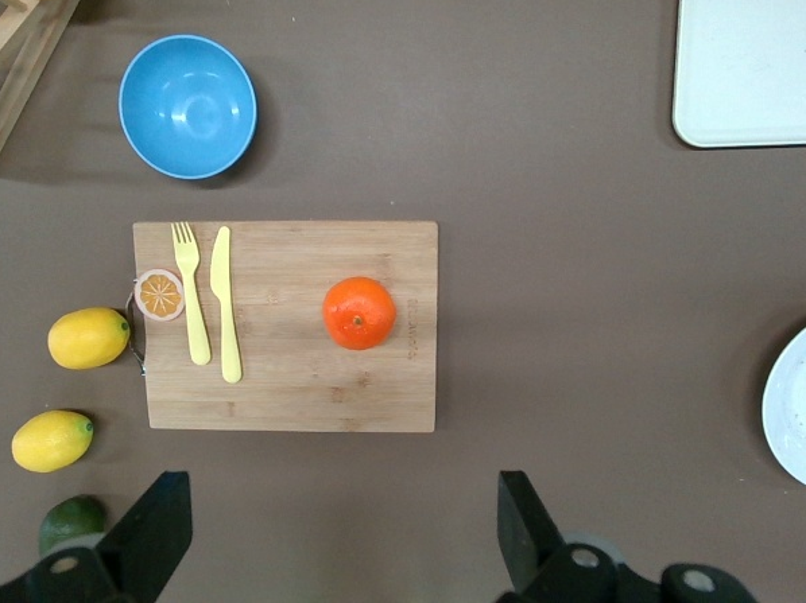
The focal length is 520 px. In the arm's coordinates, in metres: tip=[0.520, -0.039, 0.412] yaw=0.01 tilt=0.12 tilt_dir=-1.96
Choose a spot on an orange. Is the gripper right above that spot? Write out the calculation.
Orange: pixel (357, 310)
Spot straight below the gripper: (386, 269)
Gap right in the picture ≈ -0.028 m
Gap up in the picture ≈ -0.031 m
Picture right, in the arm's axes = (cos(yaw), sin(yaw)) = (cos(0.01), sin(0.01)) = (1.000, 0.010)
Picture up, in the arm's axes = (-sin(yaw), cos(yaw)) = (-0.010, 1.000)
Move = gap right × picture right + gap up × picture up = -0.028 × (1.000, 0.010) + (-0.031) × (-0.010, 1.000) = (-0.028, -0.031) m
Goal = tip + move = (0.520, -0.039) + (-0.028, -0.031) = (0.492, -0.070) m
Length of the move = √((-0.028)² + (-0.031)²) = 0.042 m
Lined up (within 0.02 m)? 0.042 ≥ 0.02, so no
